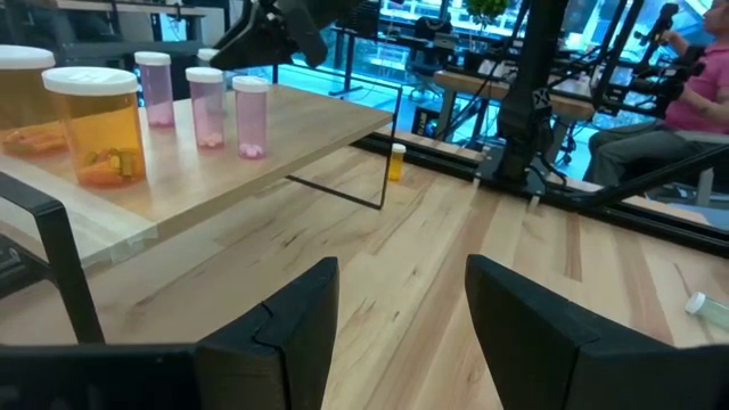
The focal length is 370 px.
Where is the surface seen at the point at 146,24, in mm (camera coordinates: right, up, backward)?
(-2012, 1670, -3310)

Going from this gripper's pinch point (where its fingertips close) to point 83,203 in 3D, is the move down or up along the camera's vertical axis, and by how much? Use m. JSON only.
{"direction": "up", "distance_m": 0.022}

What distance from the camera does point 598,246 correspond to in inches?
21.76

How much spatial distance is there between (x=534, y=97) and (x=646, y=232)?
0.292 metres

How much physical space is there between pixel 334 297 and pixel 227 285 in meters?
0.318

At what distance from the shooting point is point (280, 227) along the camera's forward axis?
0.485 meters

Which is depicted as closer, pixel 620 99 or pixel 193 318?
pixel 193 318

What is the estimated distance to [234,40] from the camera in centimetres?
35.0

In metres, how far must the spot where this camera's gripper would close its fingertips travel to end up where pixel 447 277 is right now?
0.346

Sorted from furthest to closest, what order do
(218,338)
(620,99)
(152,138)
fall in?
1. (620,99)
2. (152,138)
3. (218,338)

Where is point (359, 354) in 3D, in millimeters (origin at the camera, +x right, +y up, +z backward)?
(-8, -129, -326)

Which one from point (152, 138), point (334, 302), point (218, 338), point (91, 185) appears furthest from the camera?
point (152, 138)

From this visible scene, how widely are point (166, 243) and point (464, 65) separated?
1.991m

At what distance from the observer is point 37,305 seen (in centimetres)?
32.3

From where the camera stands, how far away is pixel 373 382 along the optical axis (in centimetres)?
30.4

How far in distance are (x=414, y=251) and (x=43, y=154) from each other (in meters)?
0.375

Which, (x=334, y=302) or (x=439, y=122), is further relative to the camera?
(x=439, y=122)

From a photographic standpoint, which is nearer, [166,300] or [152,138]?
[152,138]

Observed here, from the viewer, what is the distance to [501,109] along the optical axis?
2.096 feet

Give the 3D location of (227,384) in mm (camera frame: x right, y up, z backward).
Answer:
(-16, -20, -42)

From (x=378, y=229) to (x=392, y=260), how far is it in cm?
6.8

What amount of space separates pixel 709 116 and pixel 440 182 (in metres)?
1.554

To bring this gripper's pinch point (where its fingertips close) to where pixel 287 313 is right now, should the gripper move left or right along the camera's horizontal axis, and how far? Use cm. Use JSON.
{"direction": "left", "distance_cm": 2.5}

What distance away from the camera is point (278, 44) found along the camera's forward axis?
35.2cm

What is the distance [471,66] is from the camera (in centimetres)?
204.7

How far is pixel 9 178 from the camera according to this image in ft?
0.548

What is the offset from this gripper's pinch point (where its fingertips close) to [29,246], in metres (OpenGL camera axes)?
(-0.164, 0.002, -0.056)
